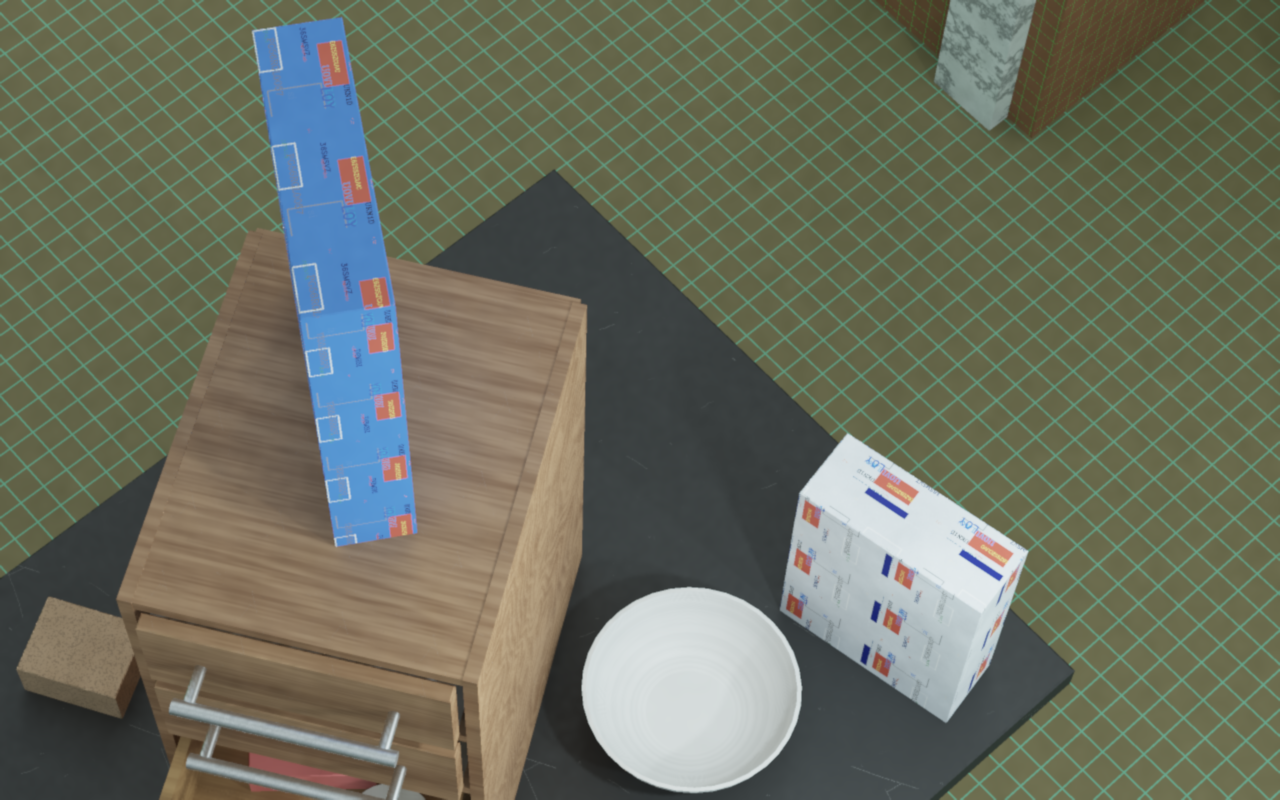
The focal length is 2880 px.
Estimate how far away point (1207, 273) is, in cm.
341.9
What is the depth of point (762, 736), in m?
2.21
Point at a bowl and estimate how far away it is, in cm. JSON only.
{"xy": [691, 690], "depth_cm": 223.6}
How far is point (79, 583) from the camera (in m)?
2.27
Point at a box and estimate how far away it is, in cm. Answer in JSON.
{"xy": [898, 577], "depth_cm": 209.0}
